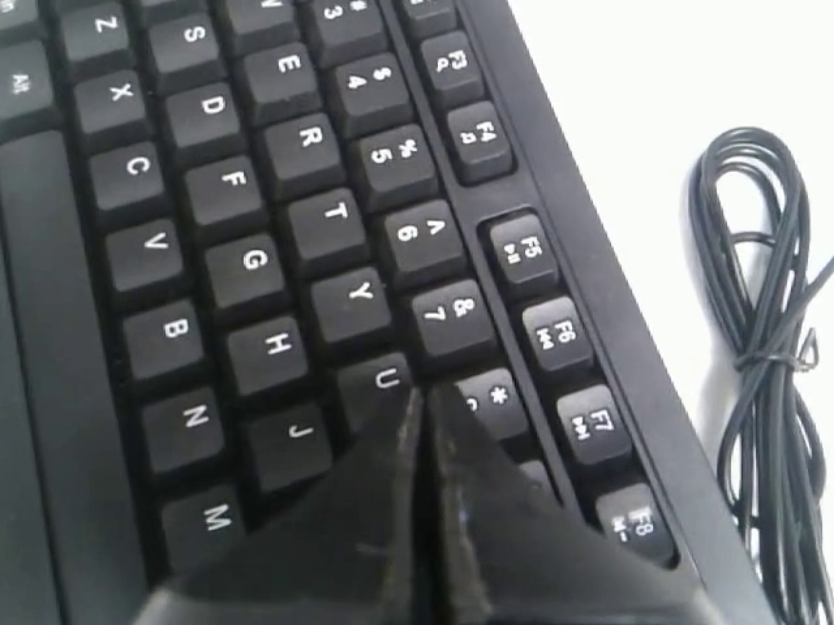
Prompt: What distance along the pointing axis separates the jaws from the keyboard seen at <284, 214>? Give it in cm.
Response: 3

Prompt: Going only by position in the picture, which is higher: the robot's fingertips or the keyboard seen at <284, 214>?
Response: the keyboard seen at <284, 214>

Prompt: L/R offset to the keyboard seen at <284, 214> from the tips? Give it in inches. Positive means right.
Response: -1

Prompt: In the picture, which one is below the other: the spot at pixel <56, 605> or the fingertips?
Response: the spot at pixel <56, 605>

